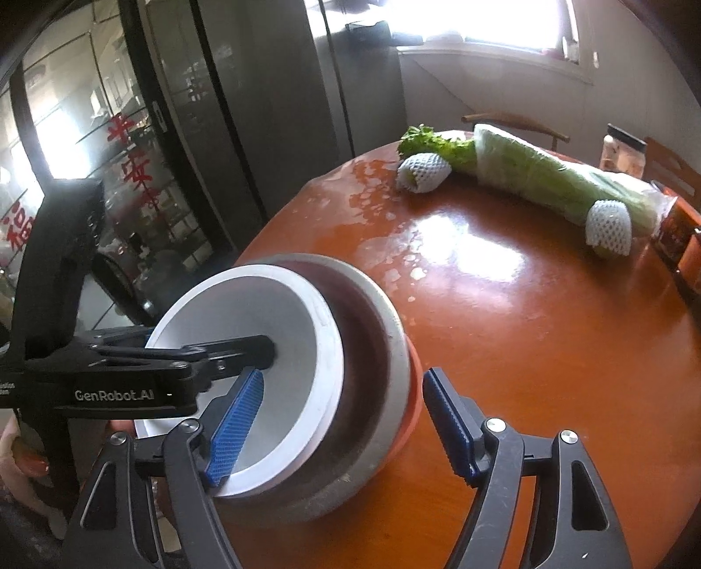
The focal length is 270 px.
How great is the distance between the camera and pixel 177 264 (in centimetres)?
119.5

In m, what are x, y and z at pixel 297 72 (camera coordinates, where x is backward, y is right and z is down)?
(-0.579, -0.144, -0.670)

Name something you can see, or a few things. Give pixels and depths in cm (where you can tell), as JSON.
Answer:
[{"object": "grey bowl", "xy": [390, 337], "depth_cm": 11.2}, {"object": "dark fridge", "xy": [263, 110], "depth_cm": 73.7}, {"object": "white bowl", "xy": [246, 311], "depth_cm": 13.2}, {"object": "chair", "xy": [517, 123], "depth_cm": 80.0}, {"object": "pink plate", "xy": [414, 385]}]

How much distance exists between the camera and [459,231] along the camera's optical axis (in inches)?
10.52

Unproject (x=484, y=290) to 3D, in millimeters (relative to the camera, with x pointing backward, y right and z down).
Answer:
(-210, 118, -7)

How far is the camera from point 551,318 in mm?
178

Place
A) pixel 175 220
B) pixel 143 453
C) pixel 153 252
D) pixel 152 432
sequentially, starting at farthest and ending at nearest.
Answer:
pixel 175 220
pixel 153 252
pixel 152 432
pixel 143 453

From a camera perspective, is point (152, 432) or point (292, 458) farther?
point (152, 432)

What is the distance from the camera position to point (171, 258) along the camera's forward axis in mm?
1169

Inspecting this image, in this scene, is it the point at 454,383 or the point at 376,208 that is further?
the point at 376,208

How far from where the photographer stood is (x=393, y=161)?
419 mm

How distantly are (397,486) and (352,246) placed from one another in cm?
22.2

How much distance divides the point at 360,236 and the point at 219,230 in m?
1.504

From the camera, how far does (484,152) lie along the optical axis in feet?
0.895

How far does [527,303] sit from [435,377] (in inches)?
5.93

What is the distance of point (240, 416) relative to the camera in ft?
0.275

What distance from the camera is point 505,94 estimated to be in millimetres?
781

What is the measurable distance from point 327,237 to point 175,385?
0.783 feet
